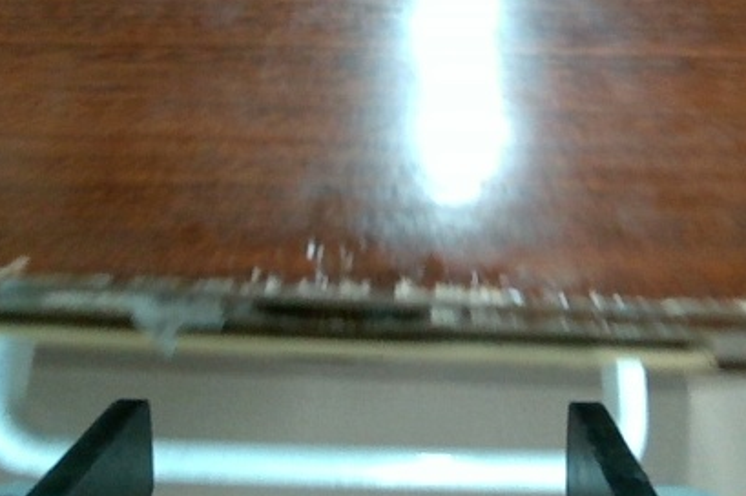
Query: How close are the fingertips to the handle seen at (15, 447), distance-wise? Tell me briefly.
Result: The distance separating the handle seen at (15, 447) from the fingertips is 3.1 in.
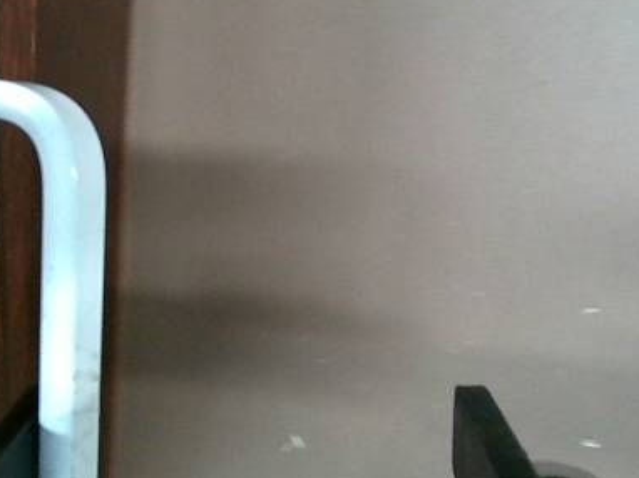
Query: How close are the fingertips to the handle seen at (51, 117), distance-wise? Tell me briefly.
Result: The distance separating the handle seen at (51, 117) from the fingertips is 3.6 in.
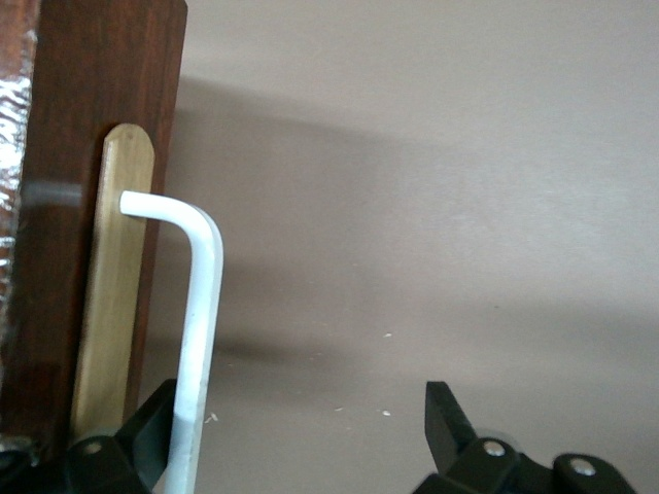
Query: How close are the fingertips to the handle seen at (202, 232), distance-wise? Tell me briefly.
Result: The distance separating the handle seen at (202, 232) from the fingertips is 3.3 in.
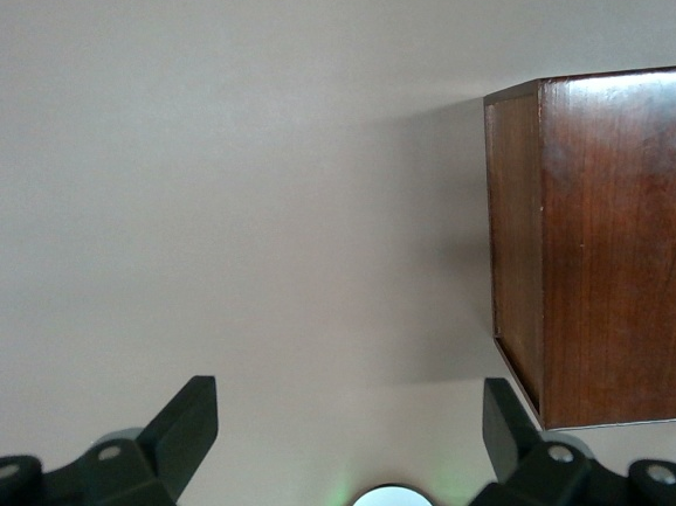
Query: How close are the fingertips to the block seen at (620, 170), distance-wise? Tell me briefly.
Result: The distance separating the block seen at (620, 170) from the fingertips is 13.7 in.
